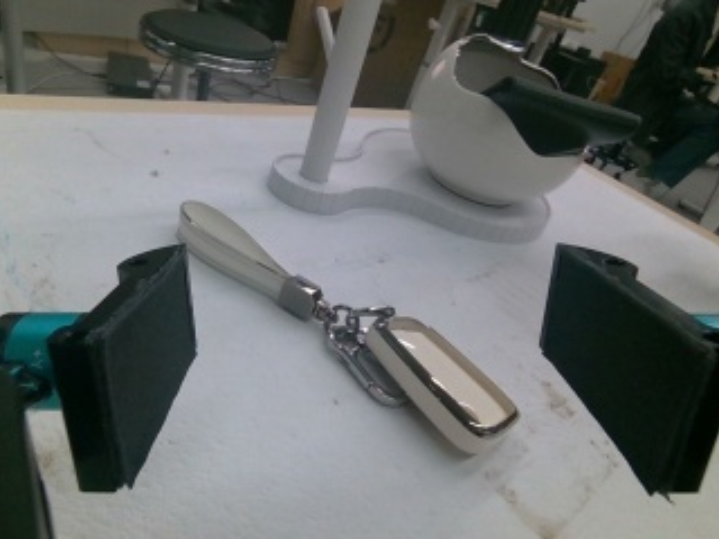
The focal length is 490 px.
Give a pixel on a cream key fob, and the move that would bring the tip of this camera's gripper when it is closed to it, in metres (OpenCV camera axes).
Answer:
(439,380), offset (0.030, 0.037, 0.085)

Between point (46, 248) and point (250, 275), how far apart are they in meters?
0.09

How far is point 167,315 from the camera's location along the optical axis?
8.5 cm

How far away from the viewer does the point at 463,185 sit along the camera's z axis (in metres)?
0.36

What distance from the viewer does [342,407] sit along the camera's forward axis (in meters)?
0.20

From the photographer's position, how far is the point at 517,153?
33.0cm

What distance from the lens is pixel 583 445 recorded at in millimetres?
224

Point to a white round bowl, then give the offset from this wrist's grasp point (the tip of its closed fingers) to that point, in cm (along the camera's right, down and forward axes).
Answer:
[495,135], offset (8.7, -9.5, 21.3)

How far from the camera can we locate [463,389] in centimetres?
20.0

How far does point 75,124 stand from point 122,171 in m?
0.07

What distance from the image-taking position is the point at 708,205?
98.62 inches

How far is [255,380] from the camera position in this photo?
19.3cm

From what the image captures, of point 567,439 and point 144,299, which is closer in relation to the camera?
point 144,299

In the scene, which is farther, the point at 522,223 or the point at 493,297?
the point at 522,223

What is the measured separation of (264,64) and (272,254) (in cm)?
98.4

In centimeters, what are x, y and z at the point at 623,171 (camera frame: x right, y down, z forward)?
(150.9, -56.2, 289.7)

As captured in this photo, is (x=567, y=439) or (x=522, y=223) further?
(x=522, y=223)

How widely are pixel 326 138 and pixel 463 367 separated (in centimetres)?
17.2

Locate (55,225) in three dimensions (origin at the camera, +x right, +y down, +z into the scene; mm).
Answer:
(-148, -21, 227)
